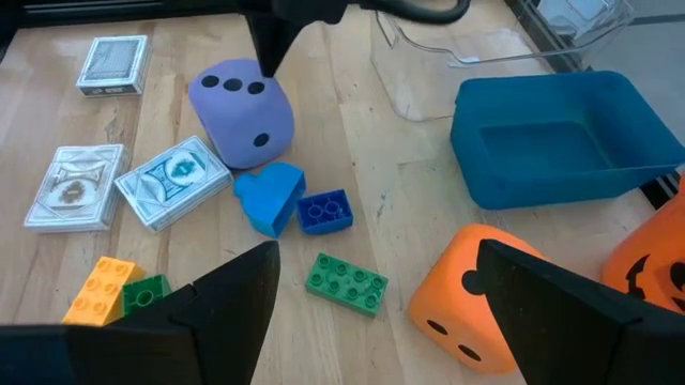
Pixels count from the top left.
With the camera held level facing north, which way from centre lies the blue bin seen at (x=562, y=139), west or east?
East.
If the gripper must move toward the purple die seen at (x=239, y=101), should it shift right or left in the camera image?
Left.
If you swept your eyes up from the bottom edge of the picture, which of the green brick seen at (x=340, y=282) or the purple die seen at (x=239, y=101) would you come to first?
The green brick.
